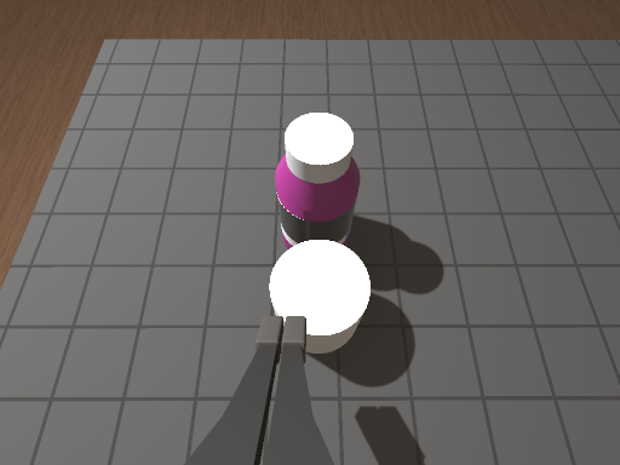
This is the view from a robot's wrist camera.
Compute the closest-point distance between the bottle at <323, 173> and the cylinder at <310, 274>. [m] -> 0.006 meters
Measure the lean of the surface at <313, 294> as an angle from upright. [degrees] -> 90 deg
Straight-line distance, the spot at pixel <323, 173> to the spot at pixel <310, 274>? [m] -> 0.049 meters
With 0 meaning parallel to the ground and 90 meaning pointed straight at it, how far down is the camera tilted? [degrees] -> 62 deg
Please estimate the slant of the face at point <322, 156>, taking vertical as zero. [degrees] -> 90 deg
